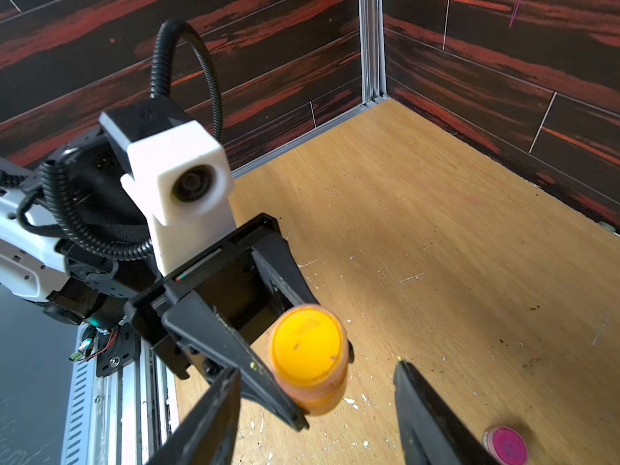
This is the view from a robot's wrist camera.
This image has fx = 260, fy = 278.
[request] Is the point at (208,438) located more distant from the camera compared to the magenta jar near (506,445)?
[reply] no
